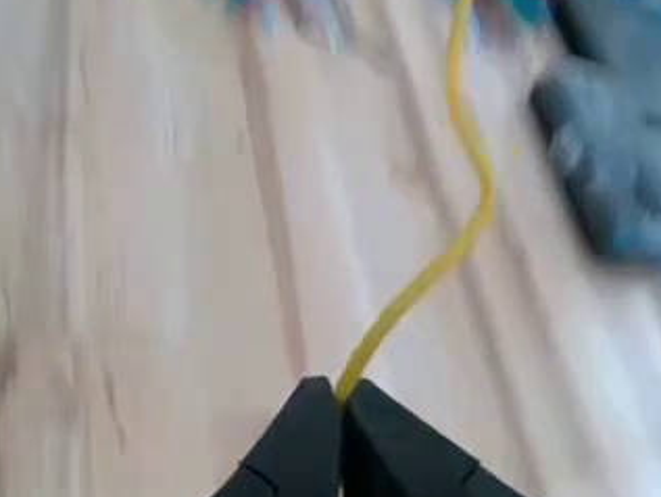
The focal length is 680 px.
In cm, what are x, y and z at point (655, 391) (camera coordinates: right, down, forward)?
(19.6, 8.7, 41.9)

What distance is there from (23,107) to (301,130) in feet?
0.483

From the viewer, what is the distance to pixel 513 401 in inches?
13.97

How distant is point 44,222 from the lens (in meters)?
0.274

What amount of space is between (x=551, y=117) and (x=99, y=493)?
400mm

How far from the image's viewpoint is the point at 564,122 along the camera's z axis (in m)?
0.488

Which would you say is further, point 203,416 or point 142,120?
point 142,120

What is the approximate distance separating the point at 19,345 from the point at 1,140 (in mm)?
96

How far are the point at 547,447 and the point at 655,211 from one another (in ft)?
0.638

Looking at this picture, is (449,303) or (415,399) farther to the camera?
(449,303)

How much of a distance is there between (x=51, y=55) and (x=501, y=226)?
0.273 meters

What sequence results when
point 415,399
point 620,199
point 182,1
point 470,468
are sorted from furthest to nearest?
point 620,199 → point 182,1 → point 415,399 → point 470,468

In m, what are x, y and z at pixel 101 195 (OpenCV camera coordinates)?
(-0.102, -0.023, 0.295)

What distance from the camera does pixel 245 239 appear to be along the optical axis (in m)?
0.323

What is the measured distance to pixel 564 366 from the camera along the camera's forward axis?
0.389 meters

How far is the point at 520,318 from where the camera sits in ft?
1.286

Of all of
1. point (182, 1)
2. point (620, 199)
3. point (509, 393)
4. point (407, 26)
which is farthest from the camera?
point (407, 26)

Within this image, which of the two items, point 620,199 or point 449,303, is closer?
point 449,303

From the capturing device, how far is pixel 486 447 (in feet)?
1.082

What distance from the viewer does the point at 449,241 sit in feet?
1.300

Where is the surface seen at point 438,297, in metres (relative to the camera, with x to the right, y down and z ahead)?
(0.057, 0.027, 0.368)

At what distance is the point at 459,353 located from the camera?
13.90 inches
